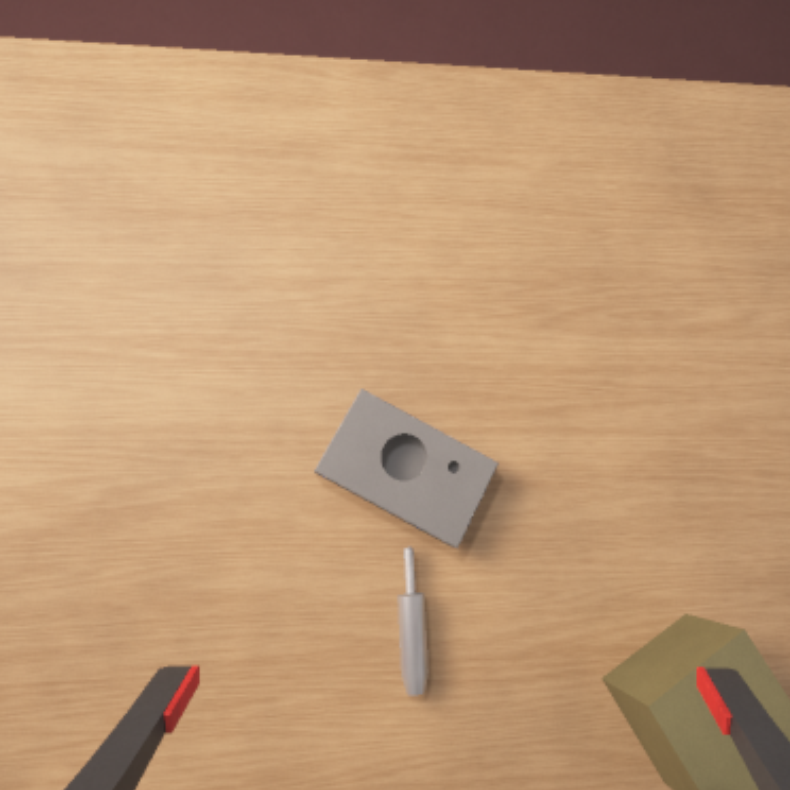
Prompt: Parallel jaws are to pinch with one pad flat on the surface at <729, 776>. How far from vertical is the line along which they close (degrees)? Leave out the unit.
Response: 0

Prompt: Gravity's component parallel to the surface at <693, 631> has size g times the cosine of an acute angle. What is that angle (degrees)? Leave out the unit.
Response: 0

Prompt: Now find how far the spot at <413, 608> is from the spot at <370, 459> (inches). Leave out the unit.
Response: 2.3

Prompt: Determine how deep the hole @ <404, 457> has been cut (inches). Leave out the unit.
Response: 0.4

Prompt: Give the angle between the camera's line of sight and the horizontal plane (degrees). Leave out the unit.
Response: 79

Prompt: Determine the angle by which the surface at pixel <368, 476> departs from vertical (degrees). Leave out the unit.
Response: 90

